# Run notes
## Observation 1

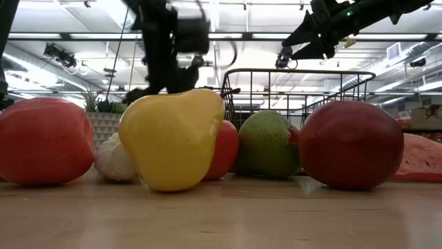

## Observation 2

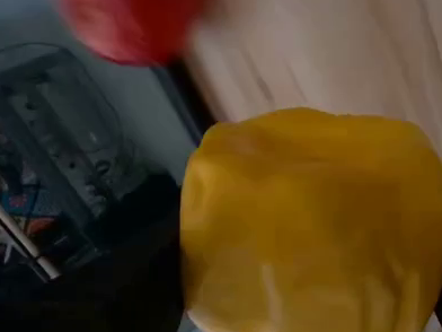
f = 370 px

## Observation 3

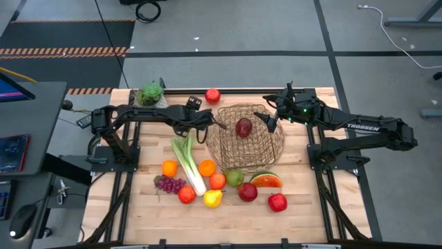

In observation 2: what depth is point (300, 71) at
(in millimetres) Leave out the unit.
207
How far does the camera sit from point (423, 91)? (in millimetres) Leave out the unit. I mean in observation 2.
160
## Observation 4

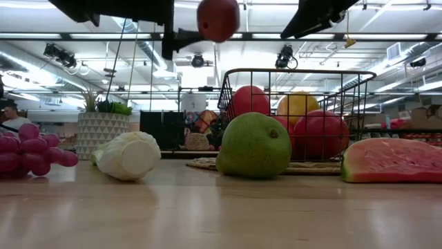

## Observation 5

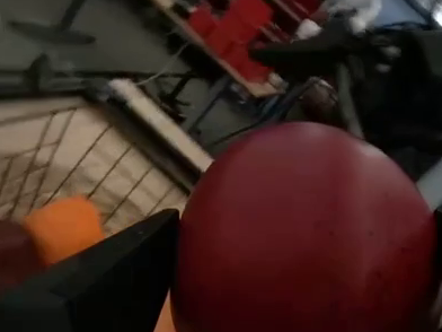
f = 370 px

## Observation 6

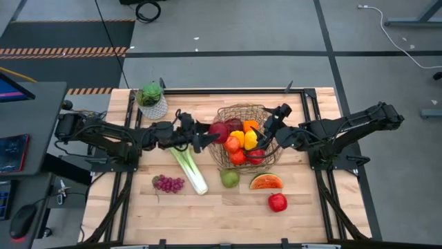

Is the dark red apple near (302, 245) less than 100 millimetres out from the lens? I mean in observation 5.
Yep
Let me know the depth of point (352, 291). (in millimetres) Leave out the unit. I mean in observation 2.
73
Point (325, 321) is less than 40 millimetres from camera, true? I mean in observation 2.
Nope
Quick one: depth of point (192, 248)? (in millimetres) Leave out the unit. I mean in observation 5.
90
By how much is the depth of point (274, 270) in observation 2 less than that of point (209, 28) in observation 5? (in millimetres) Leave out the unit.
1999
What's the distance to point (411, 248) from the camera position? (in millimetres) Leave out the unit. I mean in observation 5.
82
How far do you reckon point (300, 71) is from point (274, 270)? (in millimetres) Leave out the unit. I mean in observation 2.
155
